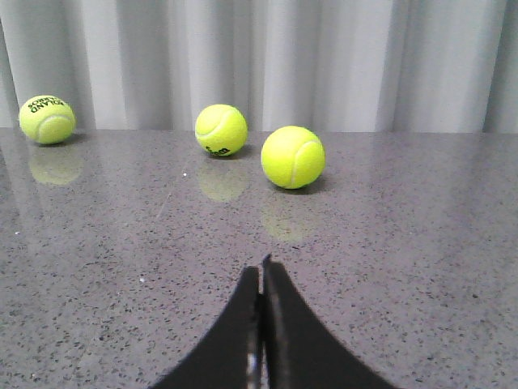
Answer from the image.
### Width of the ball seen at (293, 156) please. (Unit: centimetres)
6.6

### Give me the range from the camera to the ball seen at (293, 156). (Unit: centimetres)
39.5

